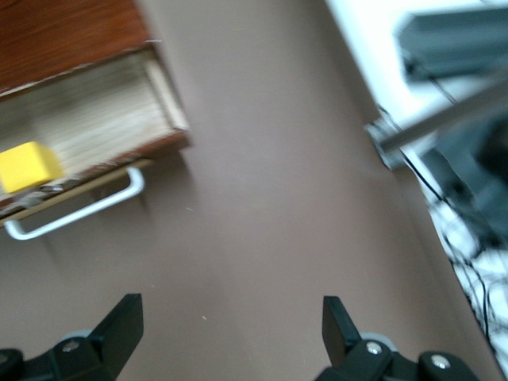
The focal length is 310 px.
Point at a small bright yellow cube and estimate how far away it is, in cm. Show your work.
Position in the image: (28, 164)
Opposite edges: (20, 145), (34, 185)
Apparent span = sqrt((34 - 20)^2 + (185 - 145)^2) = 42 px
Actual span ≈ 5.2 cm
Depth = focal length * actual span / apparent span = 310 * 5.2 / 42 = 38.4 cm
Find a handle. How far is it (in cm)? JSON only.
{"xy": [13, 226], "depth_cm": 37.0}
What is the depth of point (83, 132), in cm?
41.9
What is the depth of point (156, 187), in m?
0.54
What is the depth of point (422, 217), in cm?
58.4
